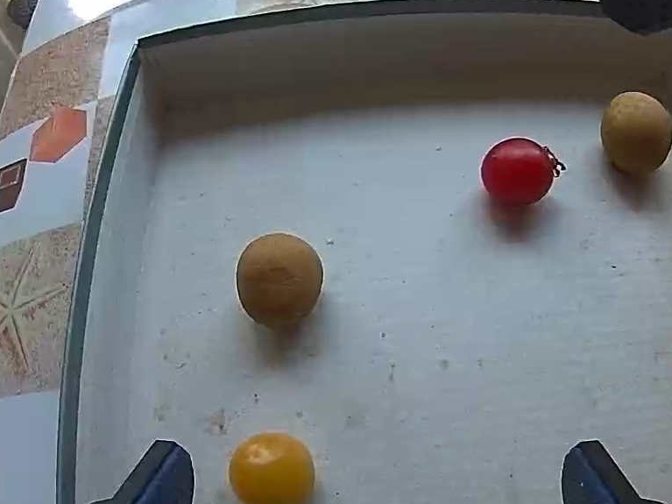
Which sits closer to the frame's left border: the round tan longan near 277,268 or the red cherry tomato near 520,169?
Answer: the round tan longan
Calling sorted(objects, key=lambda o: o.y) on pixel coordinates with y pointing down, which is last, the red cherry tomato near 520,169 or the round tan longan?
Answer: the round tan longan
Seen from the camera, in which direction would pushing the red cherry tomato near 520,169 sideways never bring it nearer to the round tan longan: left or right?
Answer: right
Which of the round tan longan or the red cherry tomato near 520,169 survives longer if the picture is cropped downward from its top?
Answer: the round tan longan
